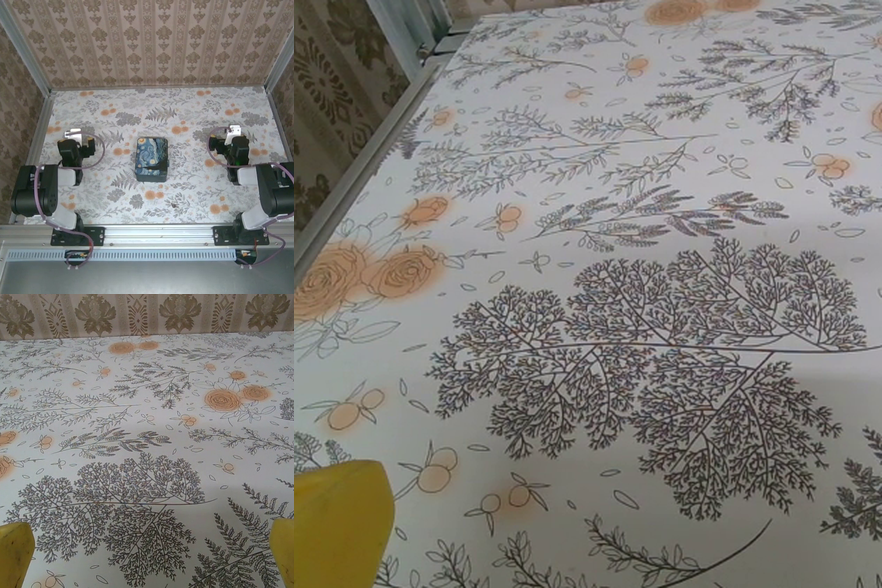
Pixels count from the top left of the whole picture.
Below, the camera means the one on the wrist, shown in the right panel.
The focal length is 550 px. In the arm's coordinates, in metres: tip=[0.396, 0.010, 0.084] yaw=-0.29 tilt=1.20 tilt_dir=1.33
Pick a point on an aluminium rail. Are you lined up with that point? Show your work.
Aluminium rail: at (393, 10)
Where the gripper would land if it went straight down: (695, 583)
Offset right in the picture ≈ -0.204 m
Offset up in the picture ≈ 0.397 m
Picture right, in the arm's axes = (cos(yaw), sin(yaw)) = (cos(-0.29), sin(-0.29)) = (0.958, -0.286)
Picture up, in the arm's axes = (-sin(yaw), cos(yaw)) = (0.286, 0.958)
Move = offset right * picture right + offset up * picture up = -0.204 * (0.958, -0.286) + 0.397 * (0.286, 0.958) = (-0.082, 0.439) m
Goal = tip + move = (0.396, 0.010) + (-0.082, 0.439) = (0.314, 0.449) m
Length of the move = sqrt((-0.082)^2 + 0.439^2) = 0.447 m
Lined up (within 0.02 m)? 0.447 >= 0.02, so no
